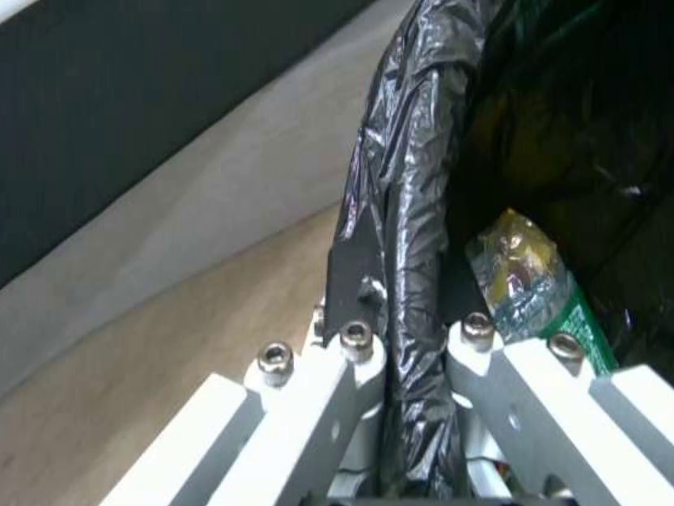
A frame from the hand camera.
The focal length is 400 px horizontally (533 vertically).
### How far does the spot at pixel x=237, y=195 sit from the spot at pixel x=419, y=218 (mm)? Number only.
327

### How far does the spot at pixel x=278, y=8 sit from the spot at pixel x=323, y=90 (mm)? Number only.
84

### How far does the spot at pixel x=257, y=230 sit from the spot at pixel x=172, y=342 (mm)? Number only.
133

